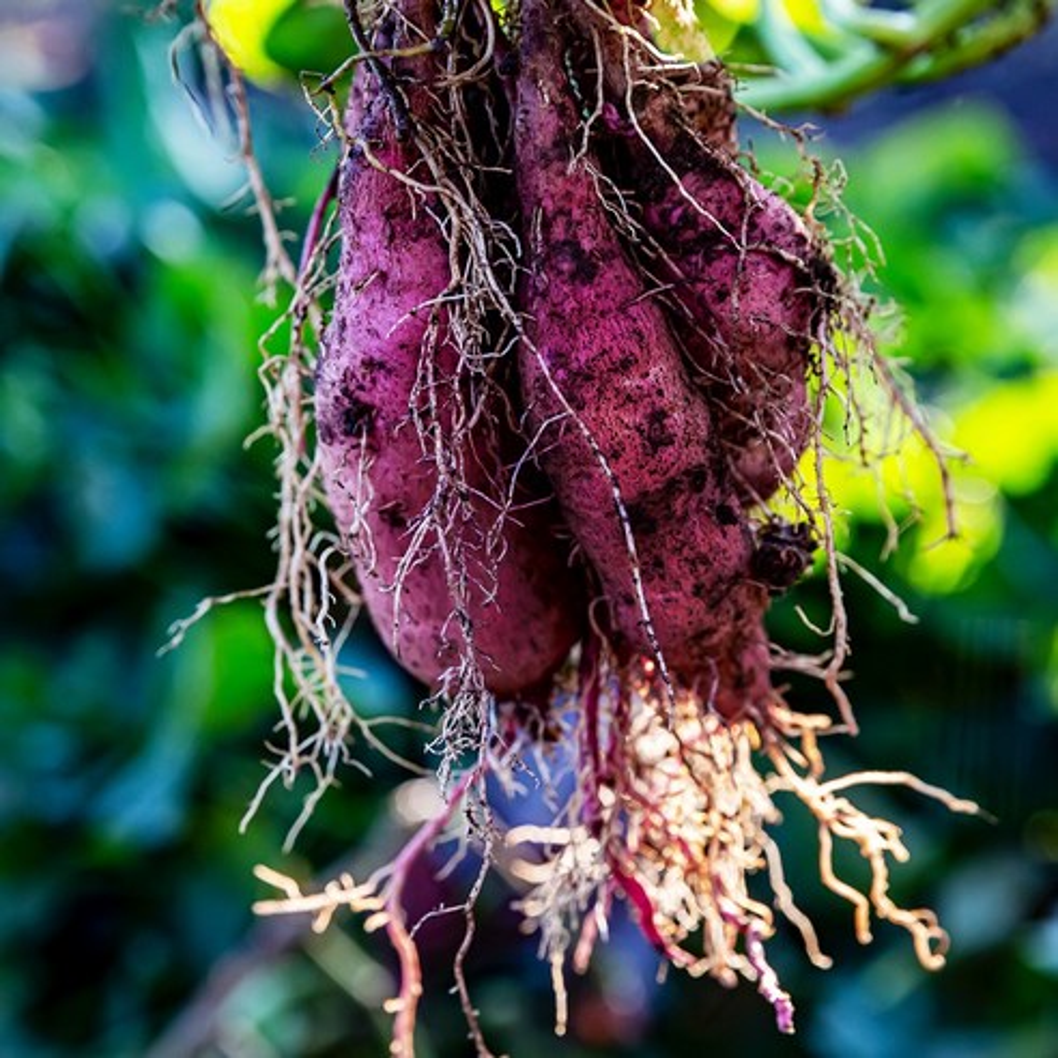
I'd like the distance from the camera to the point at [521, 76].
Depth: 48.2 cm.
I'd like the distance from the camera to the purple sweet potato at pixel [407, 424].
Depth: 49.5 cm.
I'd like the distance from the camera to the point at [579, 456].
Depth: 48.5 cm.
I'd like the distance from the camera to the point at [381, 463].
Depth: 50.1 cm.
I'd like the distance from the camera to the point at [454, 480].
Depth: 48.8 cm.
